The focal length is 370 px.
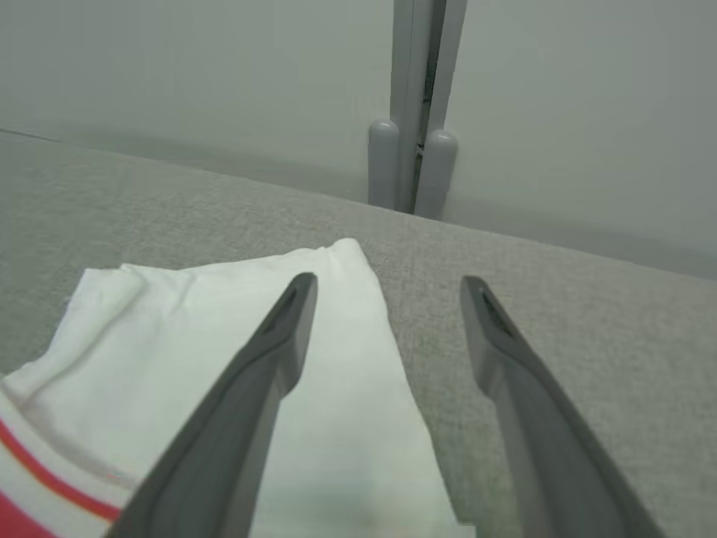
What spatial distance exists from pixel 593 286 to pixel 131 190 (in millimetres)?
260

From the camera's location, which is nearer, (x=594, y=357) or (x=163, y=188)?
(x=594, y=357)

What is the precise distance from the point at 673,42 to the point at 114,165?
1.410 ft

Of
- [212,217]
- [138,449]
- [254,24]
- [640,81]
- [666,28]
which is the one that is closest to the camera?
[138,449]

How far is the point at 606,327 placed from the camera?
0.16 meters

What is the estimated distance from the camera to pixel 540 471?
0.06 m

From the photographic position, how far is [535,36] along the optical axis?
0.30 meters

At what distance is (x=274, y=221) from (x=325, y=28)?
0.26m

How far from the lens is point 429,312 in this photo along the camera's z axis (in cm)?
16.0

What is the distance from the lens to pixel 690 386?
0.13 meters

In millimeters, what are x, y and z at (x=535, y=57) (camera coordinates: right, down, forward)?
(159, -191, 312)

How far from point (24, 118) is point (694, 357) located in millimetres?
869

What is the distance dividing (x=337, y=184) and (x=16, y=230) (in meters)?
0.36

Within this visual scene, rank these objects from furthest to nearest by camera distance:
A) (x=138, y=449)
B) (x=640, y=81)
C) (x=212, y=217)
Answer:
(x=640, y=81)
(x=212, y=217)
(x=138, y=449)

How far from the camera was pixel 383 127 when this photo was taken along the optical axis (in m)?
0.41

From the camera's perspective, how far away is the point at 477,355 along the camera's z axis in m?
0.09

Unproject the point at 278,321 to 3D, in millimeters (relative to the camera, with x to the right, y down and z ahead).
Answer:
(-18, 12, 87)

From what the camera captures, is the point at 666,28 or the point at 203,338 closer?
the point at 203,338

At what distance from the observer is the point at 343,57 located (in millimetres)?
374

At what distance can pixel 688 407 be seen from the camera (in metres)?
0.13

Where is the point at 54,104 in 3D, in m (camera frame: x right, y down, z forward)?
(-0.441, -0.240, 0.551)

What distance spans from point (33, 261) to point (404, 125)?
34.9 cm

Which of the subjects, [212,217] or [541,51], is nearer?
[212,217]
